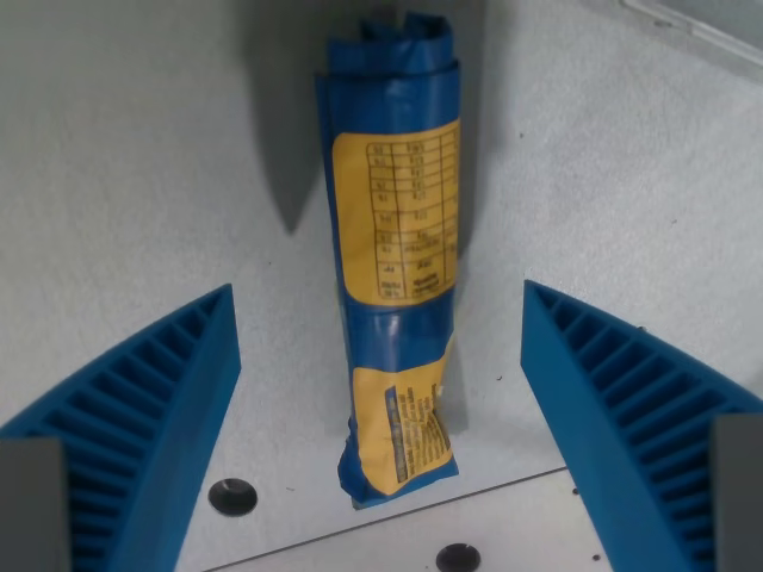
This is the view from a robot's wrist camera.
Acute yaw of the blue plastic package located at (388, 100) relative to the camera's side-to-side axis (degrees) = 87
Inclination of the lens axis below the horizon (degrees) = 65
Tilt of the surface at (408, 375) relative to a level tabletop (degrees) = 11
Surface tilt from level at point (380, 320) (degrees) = 15
